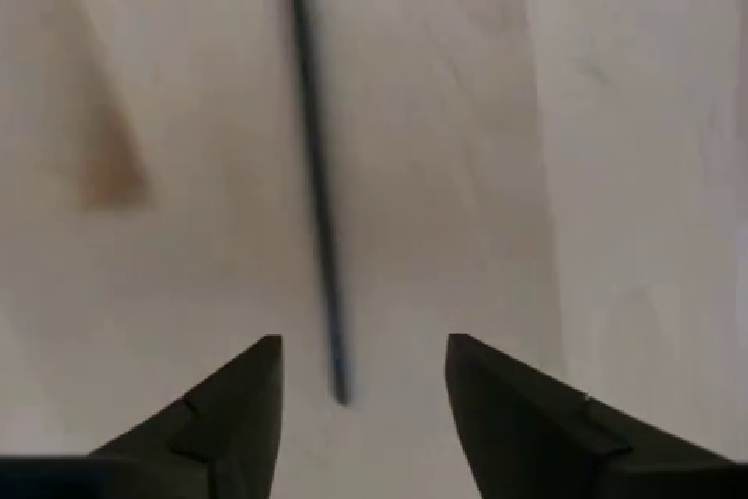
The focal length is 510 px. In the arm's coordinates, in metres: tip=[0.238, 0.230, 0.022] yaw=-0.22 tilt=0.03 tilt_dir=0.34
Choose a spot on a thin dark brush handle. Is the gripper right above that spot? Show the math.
Thin dark brush handle: pixel (304, 31)
Where the gripper would land: (351, 302)
Gap right in the image: about -0.013 m
Gap up in the image: about 0.066 m
Image right, in the arm's axes = (cos(yaw), sin(yaw)) = (cos(-0.22), sin(-0.22)) = (0.976, -0.218)
Image up, in the arm's axes = (-sin(yaw), cos(yaw)) = (0.218, 0.976)
Move = gap right * image right + gap up * image up = -0.013 * (0.976, -0.218) + 0.066 * (0.218, 0.976) = (0.002, 0.067) m
New position = tip + move = (0.238, 0.230) + (0.002, 0.067) = (0.240, 0.297) m
Distance to move = sqrt(0.002^2 + 0.067^2) = 0.067 m
Lined up (within 0.02 m)? 0.067 >= 0.02, so no
